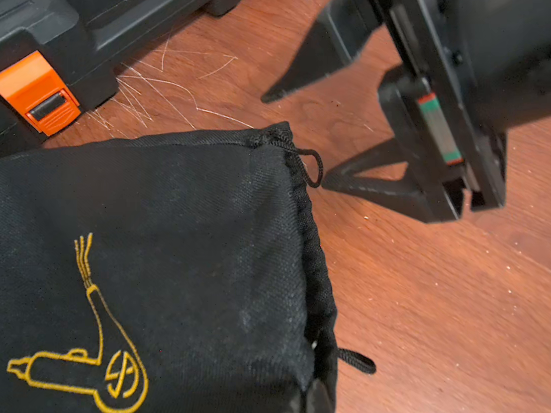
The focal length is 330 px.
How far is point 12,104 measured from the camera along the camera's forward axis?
0.25 metres

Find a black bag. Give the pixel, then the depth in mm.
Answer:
(148, 257), 196 mm

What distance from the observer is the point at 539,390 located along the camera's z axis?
0.20 meters

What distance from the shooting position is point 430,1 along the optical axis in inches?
4.18

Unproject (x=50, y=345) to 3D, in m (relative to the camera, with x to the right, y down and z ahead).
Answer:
(-0.118, 0.069, 0.191)

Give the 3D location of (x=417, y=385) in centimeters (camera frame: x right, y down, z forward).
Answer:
(9.2, 10.8, 20.8)

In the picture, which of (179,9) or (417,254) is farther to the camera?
(179,9)

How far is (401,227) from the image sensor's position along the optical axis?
25.2 centimetres

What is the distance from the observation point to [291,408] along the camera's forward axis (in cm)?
8.3

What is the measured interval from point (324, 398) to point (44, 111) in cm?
28.1

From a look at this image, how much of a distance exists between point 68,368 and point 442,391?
21.7 centimetres

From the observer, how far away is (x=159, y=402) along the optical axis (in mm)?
163

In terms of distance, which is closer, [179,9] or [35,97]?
[35,97]

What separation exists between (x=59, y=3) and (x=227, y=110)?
13.4 cm

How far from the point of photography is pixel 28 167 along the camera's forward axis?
223 millimetres

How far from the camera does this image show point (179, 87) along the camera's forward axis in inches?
12.64

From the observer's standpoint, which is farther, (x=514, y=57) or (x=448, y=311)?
(x=448, y=311)

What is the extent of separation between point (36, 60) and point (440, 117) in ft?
0.88
